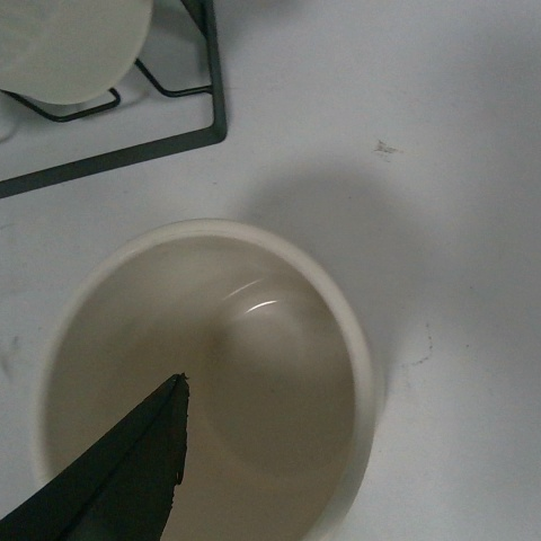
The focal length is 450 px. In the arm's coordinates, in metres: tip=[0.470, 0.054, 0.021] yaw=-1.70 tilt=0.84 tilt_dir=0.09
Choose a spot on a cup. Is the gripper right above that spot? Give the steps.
Cup: pixel (216, 301)
Spot straight below the gripper: (357, 379)
Error right in the image ~ -0.073 m
Error up in the image ~ 0.038 m
Image right, in the arm's axes = (cos(yaw), sin(yaw)) = (cos(-1.70), sin(-1.70)) = (-0.129, -0.992)
Image up, in the arm's axes = (-sin(yaw), cos(yaw)) = (0.992, -0.129)
Move = error right * image right + error up * image up = -0.073 * (-0.129, -0.992) + 0.038 * (0.992, -0.129) = (0.047, 0.068) m
Goal = tip + move = (0.470, 0.054) + (0.047, 0.068) = (0.517, 0.122) m
Distance to move = sqrt(0.047**2 + 0.068**2) = 0.083 m
Lined up (within 0.02 m)? 0.083 >= 0.02, so no
